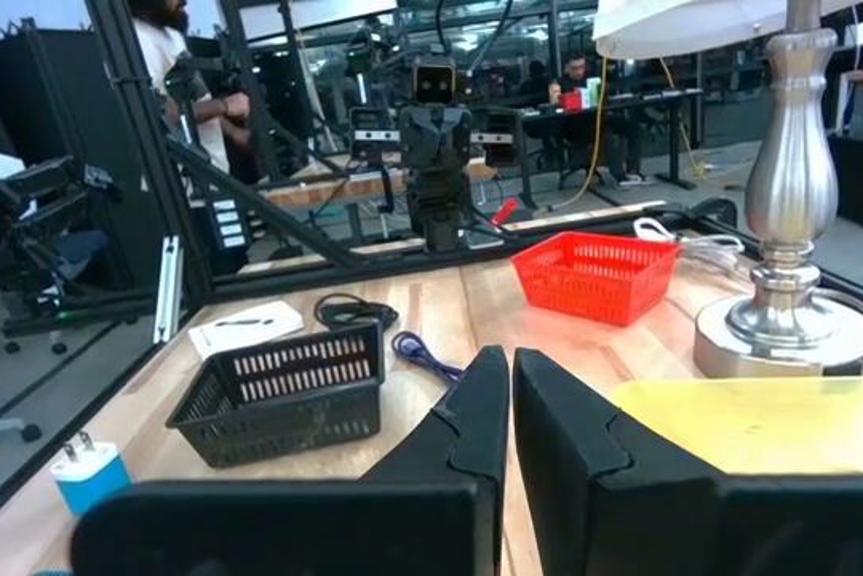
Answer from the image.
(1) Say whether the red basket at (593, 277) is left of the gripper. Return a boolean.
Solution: false
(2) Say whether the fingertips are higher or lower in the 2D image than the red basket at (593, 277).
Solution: lower
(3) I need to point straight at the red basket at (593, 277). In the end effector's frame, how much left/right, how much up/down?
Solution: 11.2 cm right and 11.7 cm down
